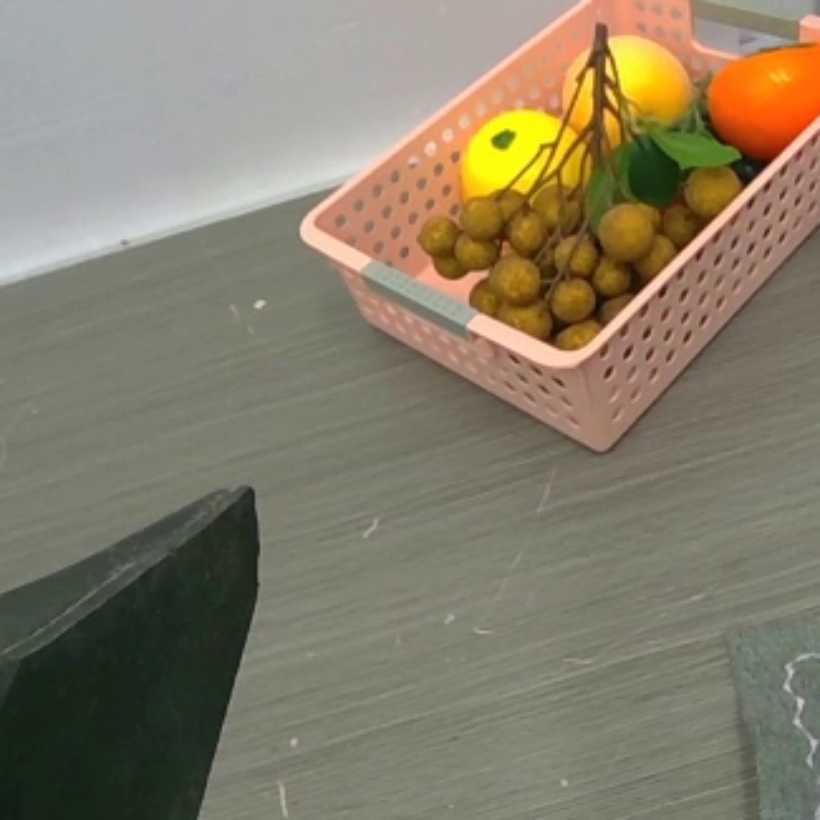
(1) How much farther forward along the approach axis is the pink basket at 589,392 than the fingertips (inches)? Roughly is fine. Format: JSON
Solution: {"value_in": 8}
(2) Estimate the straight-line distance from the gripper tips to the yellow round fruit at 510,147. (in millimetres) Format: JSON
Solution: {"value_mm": 446}
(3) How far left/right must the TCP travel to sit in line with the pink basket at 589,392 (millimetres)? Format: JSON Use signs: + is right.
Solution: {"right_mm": 17}
